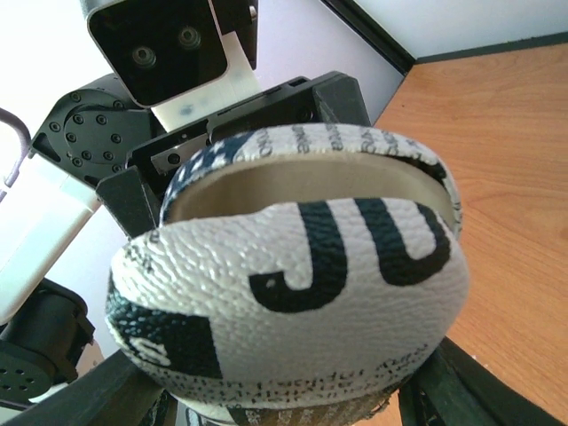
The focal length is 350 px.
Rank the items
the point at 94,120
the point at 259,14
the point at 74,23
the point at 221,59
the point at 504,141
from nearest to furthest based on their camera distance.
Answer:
the point at 221,59
the point at 94,120
the point at 504,141
the point at 74,23
the point at 259,14

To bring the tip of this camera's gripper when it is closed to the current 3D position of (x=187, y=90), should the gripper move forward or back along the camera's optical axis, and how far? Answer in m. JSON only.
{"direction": "forward", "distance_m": 0.050}

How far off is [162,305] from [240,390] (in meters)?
0.02

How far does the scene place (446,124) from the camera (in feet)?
1.62

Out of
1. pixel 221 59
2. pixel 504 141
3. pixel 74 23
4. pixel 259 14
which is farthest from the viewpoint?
pixel 259 14

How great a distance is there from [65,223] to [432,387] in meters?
0.28

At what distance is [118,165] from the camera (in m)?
0.23

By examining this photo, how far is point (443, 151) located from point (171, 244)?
490 mm

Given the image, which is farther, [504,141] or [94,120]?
[504,141]

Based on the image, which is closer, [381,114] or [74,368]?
[74,368]

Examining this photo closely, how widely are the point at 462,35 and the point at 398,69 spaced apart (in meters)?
0.18

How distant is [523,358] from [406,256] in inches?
11.88

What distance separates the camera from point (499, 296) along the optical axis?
316mm

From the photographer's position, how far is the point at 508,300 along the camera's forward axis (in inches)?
12.12

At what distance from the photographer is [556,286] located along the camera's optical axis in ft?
0.93

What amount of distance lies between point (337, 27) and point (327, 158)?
716 millimetres

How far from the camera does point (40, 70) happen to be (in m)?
0.57

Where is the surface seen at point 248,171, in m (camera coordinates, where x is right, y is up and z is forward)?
(-0.006, 0.007, 0.060)

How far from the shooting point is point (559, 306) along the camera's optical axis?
0.896 ft

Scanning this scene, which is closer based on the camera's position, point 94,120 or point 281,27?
point 94,120

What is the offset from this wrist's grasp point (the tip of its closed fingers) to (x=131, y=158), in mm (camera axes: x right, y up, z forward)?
(-69, 56, 59)

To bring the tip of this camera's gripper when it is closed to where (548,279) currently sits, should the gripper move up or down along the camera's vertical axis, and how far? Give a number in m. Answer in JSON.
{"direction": "down", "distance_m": 0.024}

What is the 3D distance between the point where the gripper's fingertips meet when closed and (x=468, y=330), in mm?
298

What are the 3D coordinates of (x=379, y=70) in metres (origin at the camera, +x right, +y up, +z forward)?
(0.200, 0.294, 0.722)

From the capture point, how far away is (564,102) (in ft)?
1.17

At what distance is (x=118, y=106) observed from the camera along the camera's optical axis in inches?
8.54

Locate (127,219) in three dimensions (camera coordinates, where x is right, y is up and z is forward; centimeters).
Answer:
(-6.0, -0.3, 13.2)
